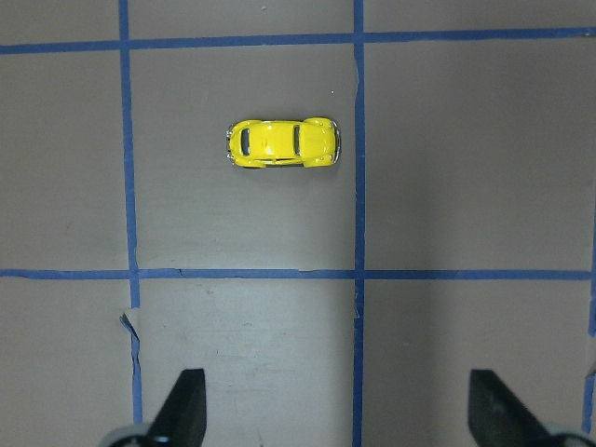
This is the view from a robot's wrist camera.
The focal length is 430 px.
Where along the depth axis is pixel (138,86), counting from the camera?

approx. 44.6 centimetres

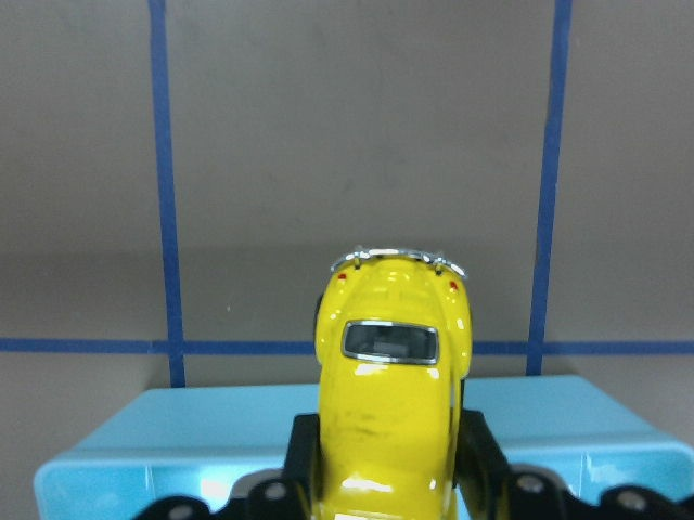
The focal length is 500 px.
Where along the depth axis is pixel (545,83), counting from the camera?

approx. 30.1 centimetres

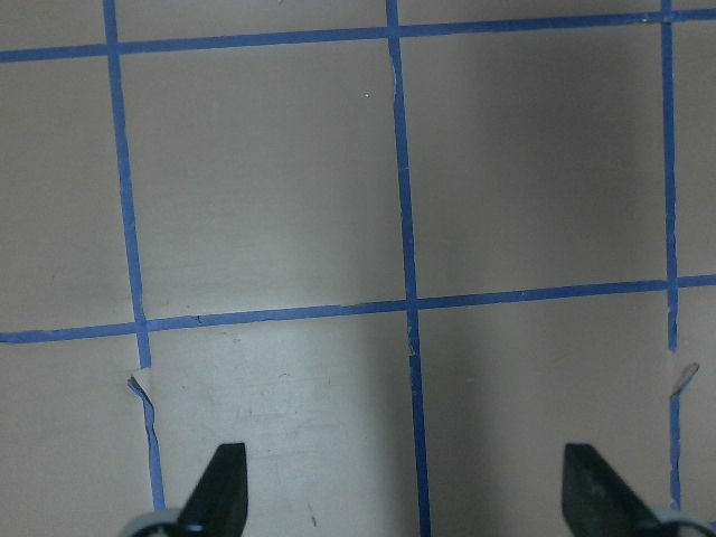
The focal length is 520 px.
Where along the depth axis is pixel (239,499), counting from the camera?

approx. 13.7 centimetres

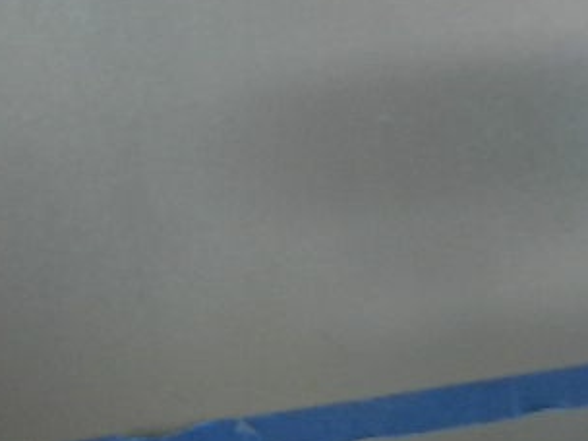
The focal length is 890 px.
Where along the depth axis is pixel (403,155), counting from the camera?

approx. 18.1 centimetres

